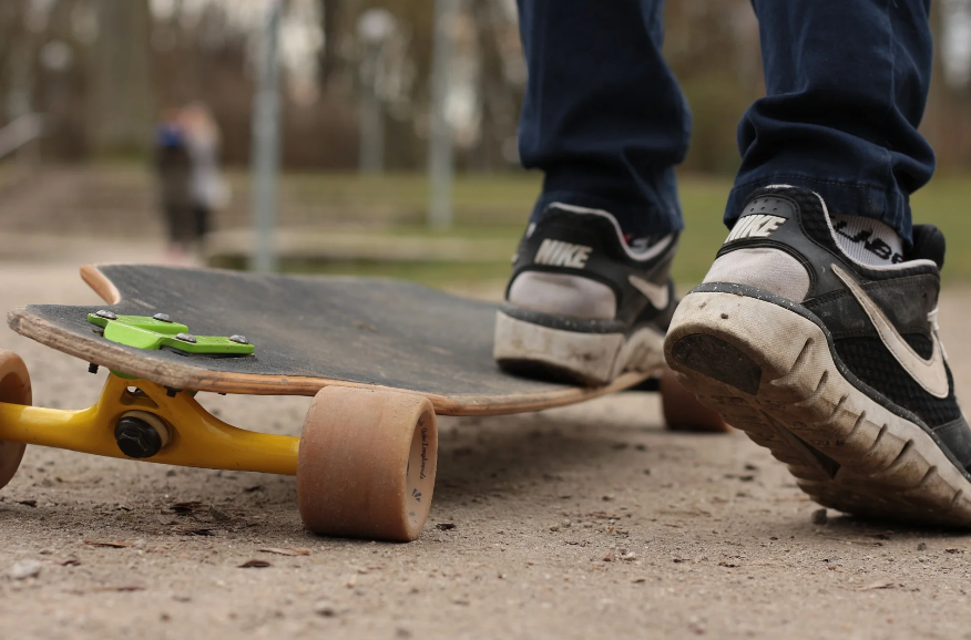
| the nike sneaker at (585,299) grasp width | 11.3 cm. |
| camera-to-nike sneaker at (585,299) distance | 100.4 cm. |
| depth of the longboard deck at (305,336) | 98.1 cm. |
